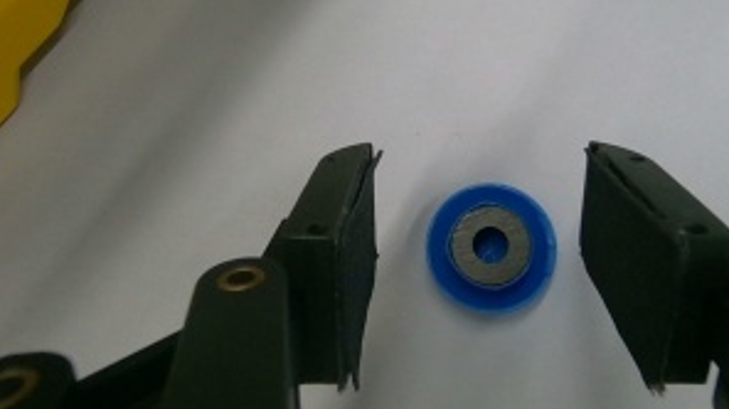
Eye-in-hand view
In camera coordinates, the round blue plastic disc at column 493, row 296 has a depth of 11.6cm.
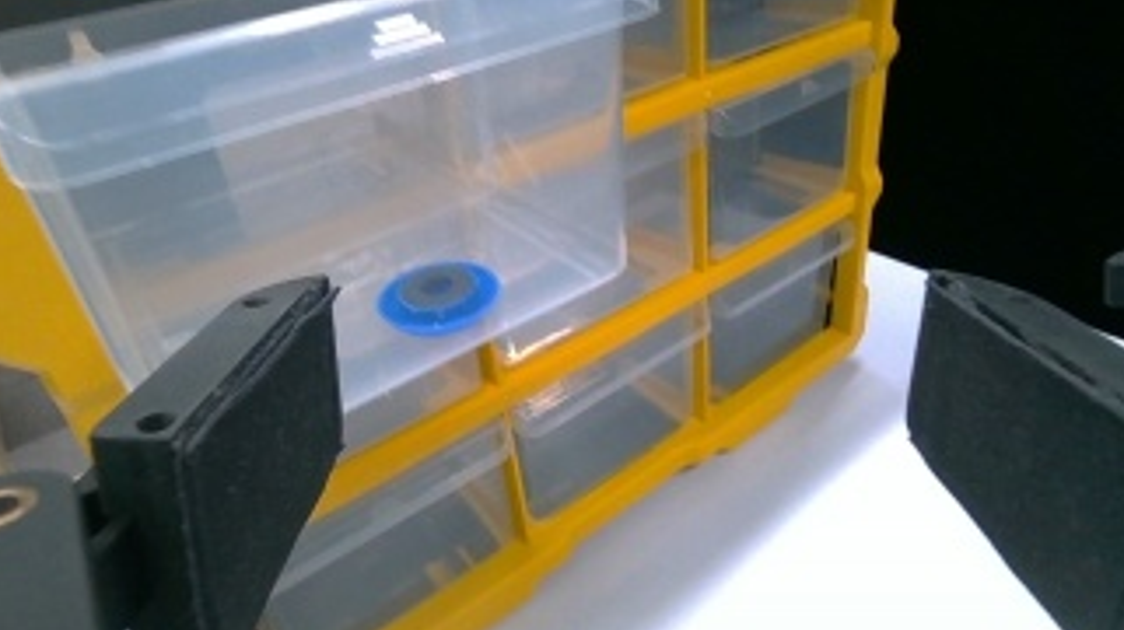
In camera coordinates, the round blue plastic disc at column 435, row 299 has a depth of 16.5cm.
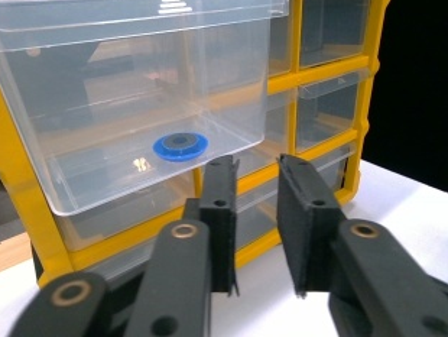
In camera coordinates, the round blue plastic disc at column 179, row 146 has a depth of 15.1cm.
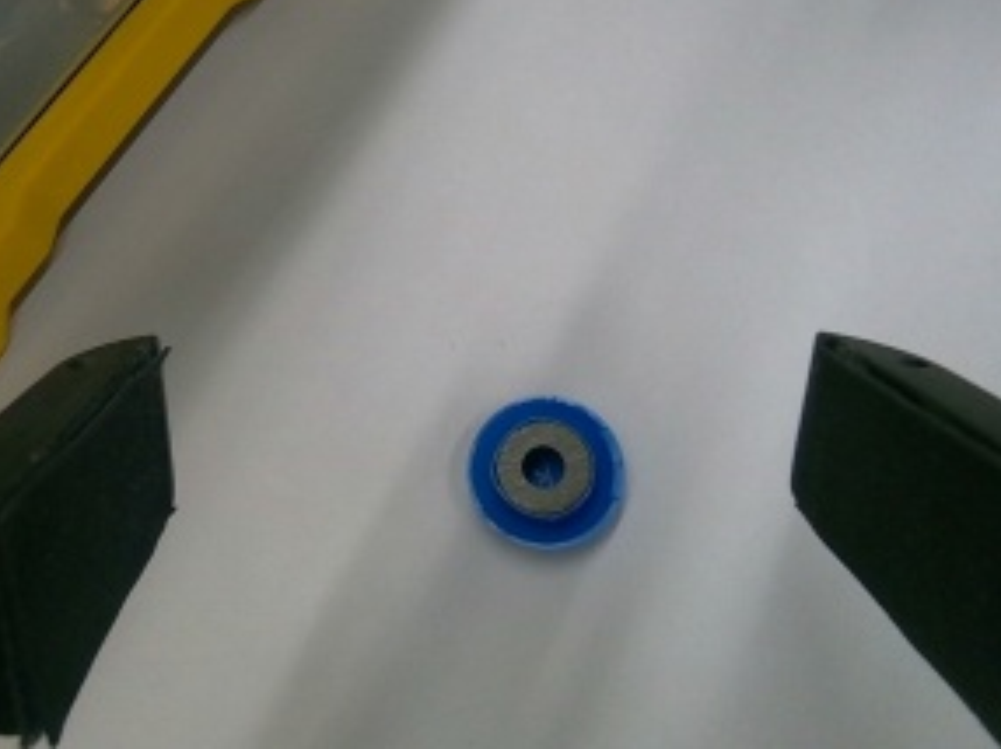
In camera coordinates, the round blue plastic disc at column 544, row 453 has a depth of 14.5cm.
